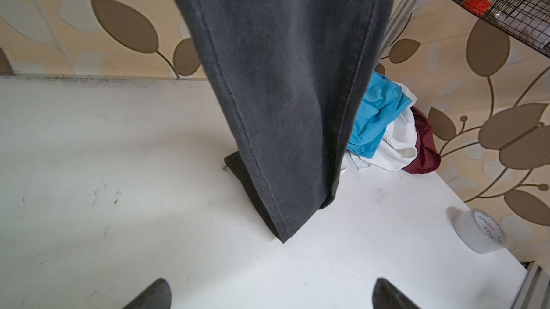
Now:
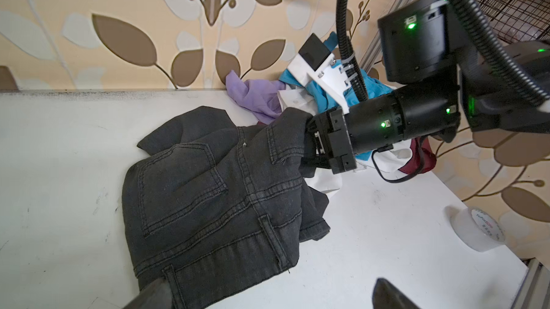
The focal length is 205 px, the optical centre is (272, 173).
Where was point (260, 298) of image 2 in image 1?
[261, 295]
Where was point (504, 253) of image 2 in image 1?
[504, 256]
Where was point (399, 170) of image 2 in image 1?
[403, 169]
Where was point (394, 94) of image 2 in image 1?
moved
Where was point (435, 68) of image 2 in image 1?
moved
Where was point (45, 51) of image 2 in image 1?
[41, 33]
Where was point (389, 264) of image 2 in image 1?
[390, 263]
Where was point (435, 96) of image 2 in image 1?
moved
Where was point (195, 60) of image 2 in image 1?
hidden
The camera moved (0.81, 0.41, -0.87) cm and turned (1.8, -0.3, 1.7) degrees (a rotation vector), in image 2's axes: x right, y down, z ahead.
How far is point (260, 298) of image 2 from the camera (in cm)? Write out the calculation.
Same point in image 1: (261, 295)
Lens distortion: small, but non-square pixels can throw off triangulation
Depth by eye ≈ 28.6 cm
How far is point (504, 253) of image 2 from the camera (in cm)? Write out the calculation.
Same point in image 1: (504, 256)
Lens distortion: small
Without the rotation = (504, 256) rotated by (-1.8, 0.3, -1.7) degrees = (512, 257)
Shift in x = 512 − 504 = 8 px, too small to triangulate
Depth by eye ≈ 50.4 cm
